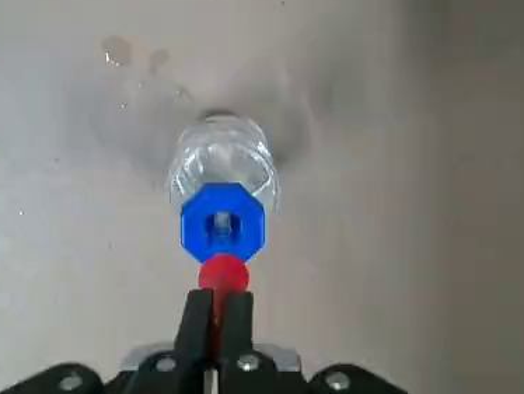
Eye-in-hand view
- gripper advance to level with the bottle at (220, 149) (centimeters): 11.3
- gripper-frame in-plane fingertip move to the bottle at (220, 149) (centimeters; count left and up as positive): (+0.7, +3.1)
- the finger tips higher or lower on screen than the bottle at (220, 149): lower
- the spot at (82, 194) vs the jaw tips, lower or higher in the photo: higher
